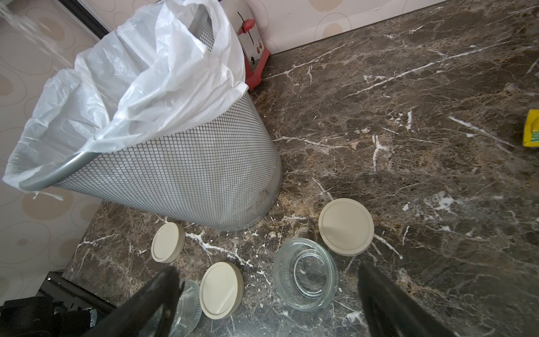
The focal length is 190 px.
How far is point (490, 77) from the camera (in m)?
0.313
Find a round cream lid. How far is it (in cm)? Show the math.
Pixel: (345, 220)
Opposite edges: (322, 238), (370, 214)
Size in pixels = √((370 − 322)² + (238 − 214)²) = 54 px
Physical size ≈ 7.7 cm
Distance = focal length × physical size ÷ size in pixels = 190 × 7.7 ÷ 54 = 27.1 cm
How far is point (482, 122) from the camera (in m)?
0.289
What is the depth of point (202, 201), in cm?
25.1
